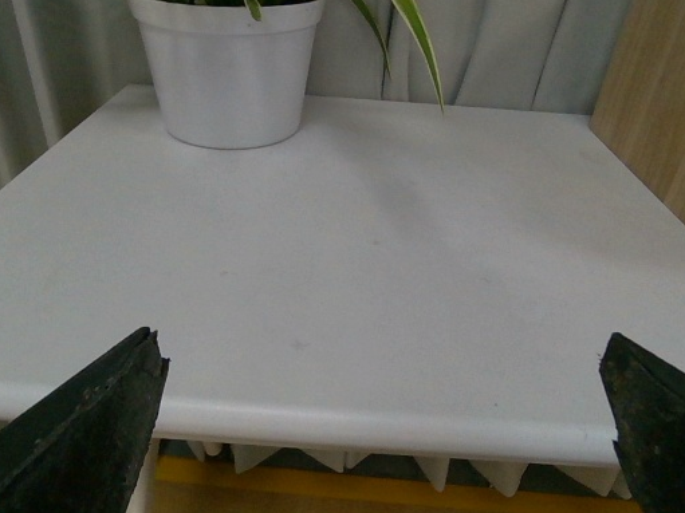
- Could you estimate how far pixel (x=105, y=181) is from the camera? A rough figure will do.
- 18 inches
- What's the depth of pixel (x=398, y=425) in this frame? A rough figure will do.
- 10 inches
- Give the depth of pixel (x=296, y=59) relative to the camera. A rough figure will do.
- 19 inches
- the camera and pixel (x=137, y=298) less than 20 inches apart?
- yes
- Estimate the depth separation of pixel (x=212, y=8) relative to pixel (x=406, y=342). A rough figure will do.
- 4 inches
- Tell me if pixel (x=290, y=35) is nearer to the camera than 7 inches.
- no
